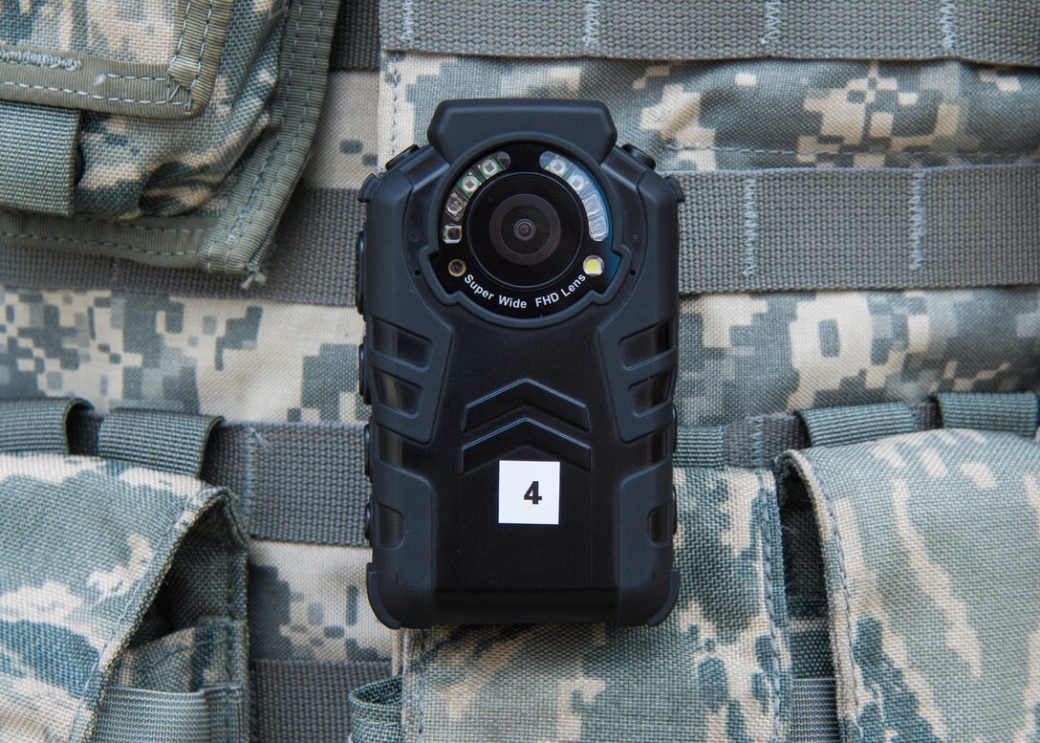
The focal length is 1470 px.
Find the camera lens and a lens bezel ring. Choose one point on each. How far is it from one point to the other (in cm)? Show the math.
Camera lens: at (525, 229), depth ≈ 28.2 cm
Lens bezel ring: at (524, 296), depth ≈ 28.1 cm
Difference across the image ≈ 1.3 cm
Depth difference = 28.2 - 28.1 = 0.1 cm
Straight-line distance = sqrt(difference across the image^2 + depth difference^2) = sqrt(1.3^2 + 0.1^2) = 1.3 cm
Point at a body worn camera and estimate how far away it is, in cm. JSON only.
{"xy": [519, 369], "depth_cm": 28.0}
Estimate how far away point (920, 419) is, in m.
0.334
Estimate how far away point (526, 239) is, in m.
0.282
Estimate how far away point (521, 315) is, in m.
0.280
